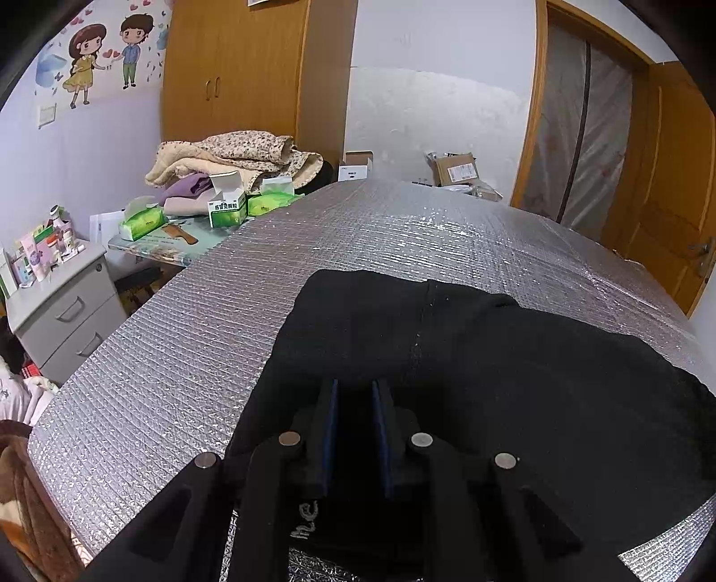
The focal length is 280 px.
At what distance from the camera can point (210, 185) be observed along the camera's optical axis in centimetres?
64.8

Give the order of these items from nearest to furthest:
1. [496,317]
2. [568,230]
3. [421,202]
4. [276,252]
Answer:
1. [496,317]
2. [276,252]
3. [421,202]
4. [568,230]

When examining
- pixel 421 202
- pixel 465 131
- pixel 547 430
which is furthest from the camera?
pixel 465 131

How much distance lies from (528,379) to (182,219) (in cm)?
88.2

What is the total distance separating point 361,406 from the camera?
12.5 cm

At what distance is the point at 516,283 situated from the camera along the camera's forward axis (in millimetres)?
246

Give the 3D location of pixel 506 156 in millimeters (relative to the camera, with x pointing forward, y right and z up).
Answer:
(1087, 784, 817)

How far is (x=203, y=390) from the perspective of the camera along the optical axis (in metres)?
0.136

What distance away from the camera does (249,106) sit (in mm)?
784

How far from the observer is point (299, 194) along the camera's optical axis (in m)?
0.739

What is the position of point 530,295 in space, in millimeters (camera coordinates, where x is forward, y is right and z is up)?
(232, 173, 19)

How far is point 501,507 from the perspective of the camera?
1.99 inches

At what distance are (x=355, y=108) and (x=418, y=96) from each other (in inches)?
13.57

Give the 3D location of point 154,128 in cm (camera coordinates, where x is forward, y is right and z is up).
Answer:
(85.8, -100.7, 93.6)

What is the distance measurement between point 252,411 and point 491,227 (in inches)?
15.74

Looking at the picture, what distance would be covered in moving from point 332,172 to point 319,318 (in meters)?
0.854

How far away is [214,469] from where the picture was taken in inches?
2.48

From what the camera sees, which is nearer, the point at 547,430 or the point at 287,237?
the point at 547,430

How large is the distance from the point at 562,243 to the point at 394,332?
17.75 inches

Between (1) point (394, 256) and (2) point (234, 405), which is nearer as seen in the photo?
(2) point (234, 405)

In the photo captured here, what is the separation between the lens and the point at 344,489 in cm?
10.3

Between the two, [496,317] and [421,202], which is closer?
[496,317]

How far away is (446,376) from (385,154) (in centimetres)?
146.5
